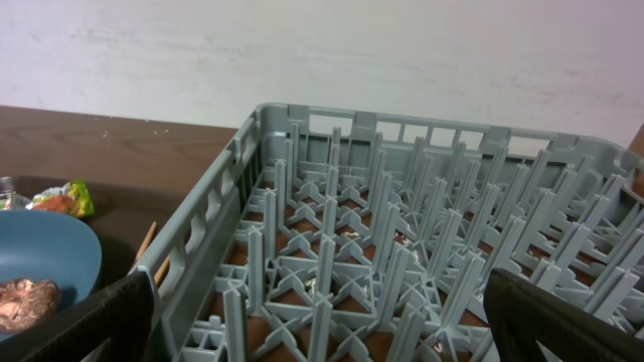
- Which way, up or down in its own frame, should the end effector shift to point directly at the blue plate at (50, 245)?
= Down.
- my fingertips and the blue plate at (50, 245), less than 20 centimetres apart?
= No.
